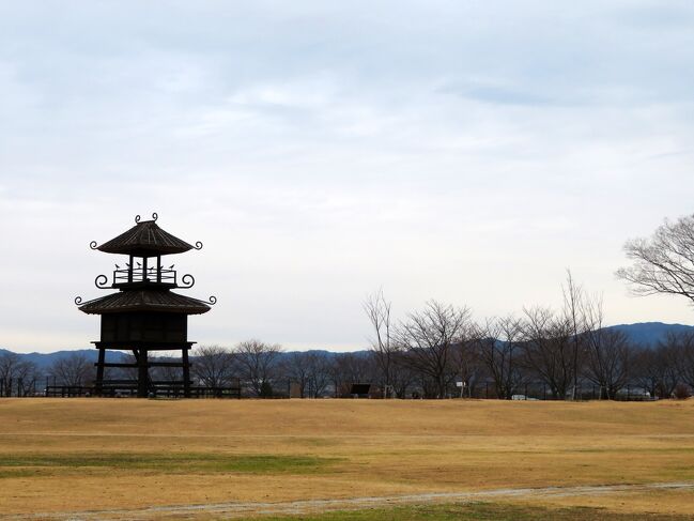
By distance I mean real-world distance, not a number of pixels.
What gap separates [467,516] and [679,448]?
22.9 meters

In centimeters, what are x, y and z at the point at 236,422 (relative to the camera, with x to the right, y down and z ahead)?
(-466, 683, 4638)

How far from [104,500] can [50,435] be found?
66.4 ft

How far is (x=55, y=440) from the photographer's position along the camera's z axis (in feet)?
129

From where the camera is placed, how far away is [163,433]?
43128 millimetres

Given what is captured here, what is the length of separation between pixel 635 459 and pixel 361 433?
13.2 meters

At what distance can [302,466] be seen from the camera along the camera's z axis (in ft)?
101

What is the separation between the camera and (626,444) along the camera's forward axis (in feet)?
139

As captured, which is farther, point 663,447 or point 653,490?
point 663,447

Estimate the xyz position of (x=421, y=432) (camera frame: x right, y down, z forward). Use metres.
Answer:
(3.12, 7.17, 45.65)

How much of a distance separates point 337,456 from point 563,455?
25.0 ft

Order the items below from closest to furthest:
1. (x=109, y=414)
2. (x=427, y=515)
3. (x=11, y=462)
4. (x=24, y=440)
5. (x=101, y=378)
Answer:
1. (x=427, y=515)
2. (x=11, y=462)
3. (x=24, y=440)
4. (x=109, y=414)
5. (x=101, y=378)

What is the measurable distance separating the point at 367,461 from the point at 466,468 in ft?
11.6

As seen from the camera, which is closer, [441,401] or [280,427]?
[280,427]

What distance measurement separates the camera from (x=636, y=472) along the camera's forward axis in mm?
30012

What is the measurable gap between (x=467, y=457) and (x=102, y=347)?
32.4 m

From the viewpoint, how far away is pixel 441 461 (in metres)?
32.8

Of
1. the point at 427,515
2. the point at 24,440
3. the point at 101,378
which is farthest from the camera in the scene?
the point at 101,378

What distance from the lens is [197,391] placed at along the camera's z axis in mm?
63504

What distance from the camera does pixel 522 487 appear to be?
84.6 ft

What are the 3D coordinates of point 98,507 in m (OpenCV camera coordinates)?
(-4.62, 4.60, 20.44)

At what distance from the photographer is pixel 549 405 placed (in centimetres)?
5612

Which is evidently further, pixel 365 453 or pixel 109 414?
pixel 109 414
